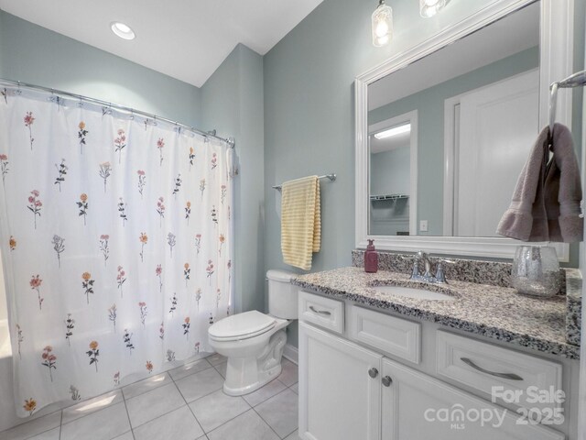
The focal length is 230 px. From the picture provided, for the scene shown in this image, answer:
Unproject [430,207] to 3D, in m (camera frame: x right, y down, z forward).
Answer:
(0.69, -0.06, 1.16)

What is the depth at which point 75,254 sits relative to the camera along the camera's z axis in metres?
1.37

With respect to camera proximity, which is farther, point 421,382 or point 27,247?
point 27,247

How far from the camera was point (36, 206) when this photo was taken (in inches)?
50.0

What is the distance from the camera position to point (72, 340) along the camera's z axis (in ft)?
4.48

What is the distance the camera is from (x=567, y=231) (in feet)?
2.06

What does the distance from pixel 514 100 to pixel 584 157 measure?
59 centimetres

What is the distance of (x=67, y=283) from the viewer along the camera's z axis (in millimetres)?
1348

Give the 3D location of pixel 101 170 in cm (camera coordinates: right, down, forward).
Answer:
(-120, -31, 146)

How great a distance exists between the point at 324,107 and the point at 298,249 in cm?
102

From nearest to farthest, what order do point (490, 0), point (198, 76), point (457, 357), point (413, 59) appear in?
point (457, 357) → point (490, 0) → point (413, 59) → point (198, 76)

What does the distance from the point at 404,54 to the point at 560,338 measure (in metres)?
1.34

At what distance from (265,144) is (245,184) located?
0.44 m

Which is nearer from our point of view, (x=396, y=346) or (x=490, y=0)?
(x=396, y=346)

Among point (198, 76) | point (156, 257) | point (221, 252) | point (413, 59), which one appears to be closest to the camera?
point (413, 59)

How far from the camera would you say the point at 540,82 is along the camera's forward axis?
34.0 inches

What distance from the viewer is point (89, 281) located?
141 cm

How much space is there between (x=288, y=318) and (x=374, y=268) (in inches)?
33.8

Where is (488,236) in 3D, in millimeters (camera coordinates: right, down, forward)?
(828, 72, 989)

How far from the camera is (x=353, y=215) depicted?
1.48 m

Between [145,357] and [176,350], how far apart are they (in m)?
0.20

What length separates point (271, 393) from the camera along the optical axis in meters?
1.56
